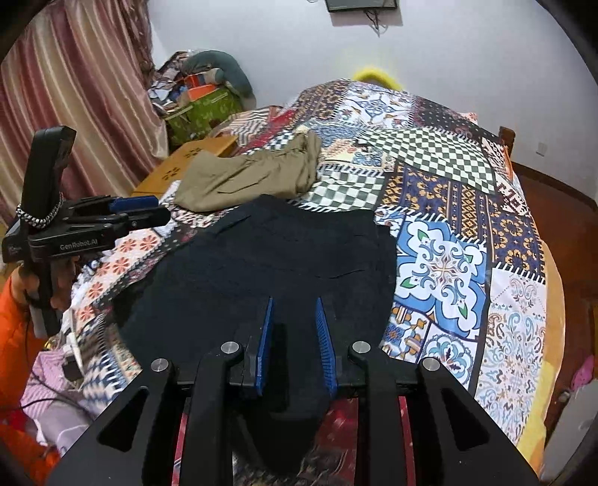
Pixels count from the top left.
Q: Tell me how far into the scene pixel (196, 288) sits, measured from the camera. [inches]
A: approximately 6.9 inches
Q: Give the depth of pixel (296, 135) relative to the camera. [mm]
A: approximately 409 millimetres
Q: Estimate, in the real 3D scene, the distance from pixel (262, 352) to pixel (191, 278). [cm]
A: approximately 13.4 centimetres
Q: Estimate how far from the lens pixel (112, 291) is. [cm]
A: approximately 32.1 centimetres
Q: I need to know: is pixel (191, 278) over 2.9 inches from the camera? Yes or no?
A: yes
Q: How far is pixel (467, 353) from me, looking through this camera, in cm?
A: approximately 15.7 centimetres
